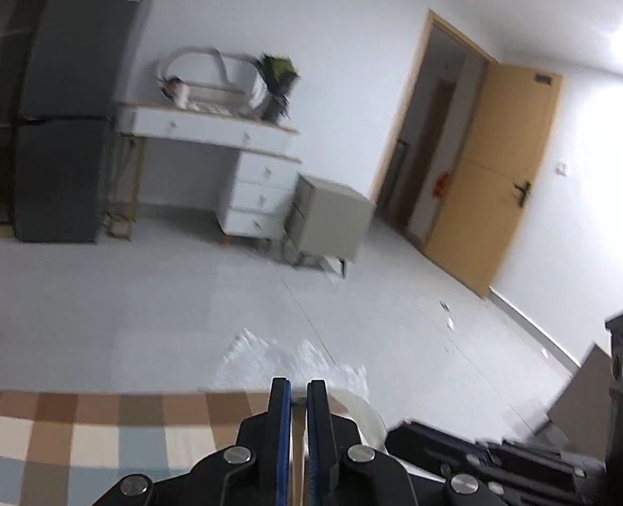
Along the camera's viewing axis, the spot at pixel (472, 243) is eight feet out.
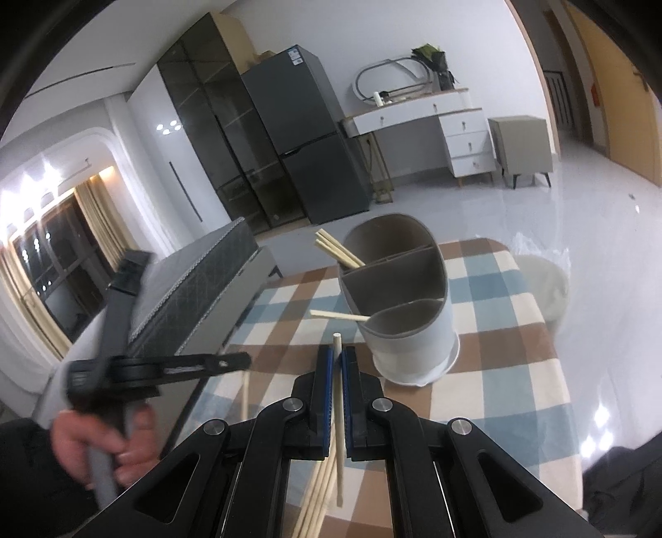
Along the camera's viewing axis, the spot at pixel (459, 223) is four feet out.
